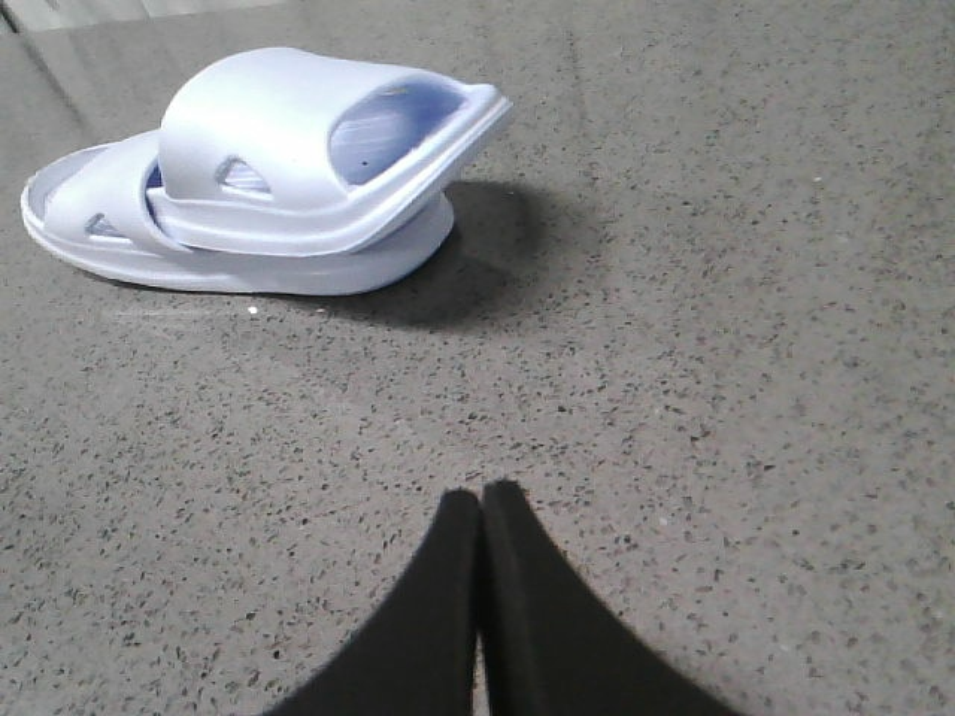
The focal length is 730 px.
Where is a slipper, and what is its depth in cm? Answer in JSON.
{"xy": [293, 172], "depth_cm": 25.3}
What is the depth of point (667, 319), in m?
0.268
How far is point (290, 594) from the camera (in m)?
0.227
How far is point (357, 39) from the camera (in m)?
0.550
